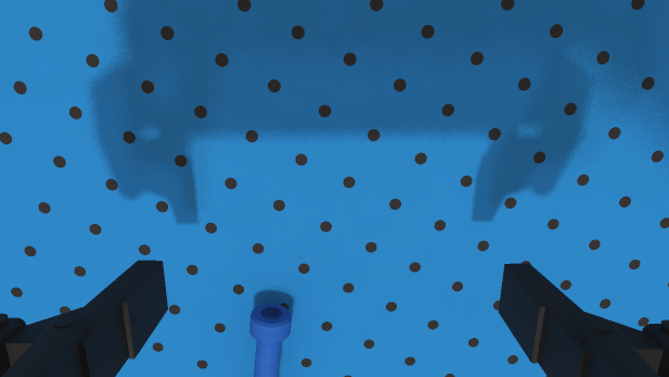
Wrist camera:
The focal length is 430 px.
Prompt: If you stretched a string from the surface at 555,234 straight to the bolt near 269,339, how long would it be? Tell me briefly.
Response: The distance of the surface at 555,234 from the bolt near 269,339 is about 4.5 inches.

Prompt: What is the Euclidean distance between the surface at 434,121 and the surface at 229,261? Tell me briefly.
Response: A string stretched from the surface at 434,121 to the surface at 229,261 would measure 3.6 inches.

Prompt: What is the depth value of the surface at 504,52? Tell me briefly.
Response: Measured from the camera, the surface at 504,52 is 5.8 inches away.

